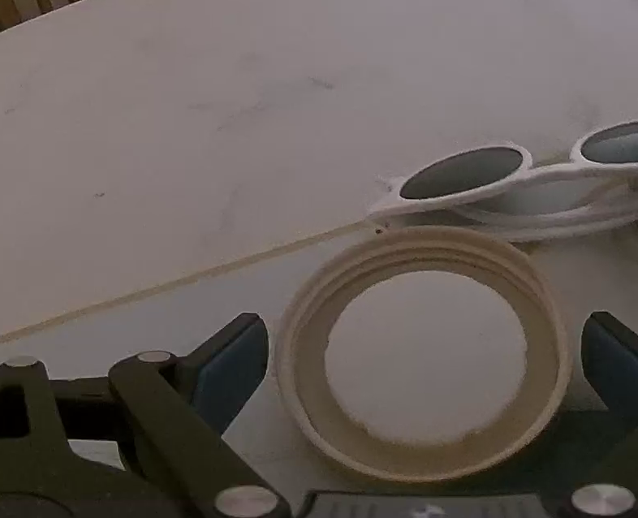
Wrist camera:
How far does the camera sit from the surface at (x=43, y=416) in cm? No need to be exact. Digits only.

8

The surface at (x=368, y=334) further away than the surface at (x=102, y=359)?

No

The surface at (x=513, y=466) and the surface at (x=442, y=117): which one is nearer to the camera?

surface at (x=513, y=466)

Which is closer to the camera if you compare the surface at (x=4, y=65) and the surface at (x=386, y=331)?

surface at (x=386, y=331)

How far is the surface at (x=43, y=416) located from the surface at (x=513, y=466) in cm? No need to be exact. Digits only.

12

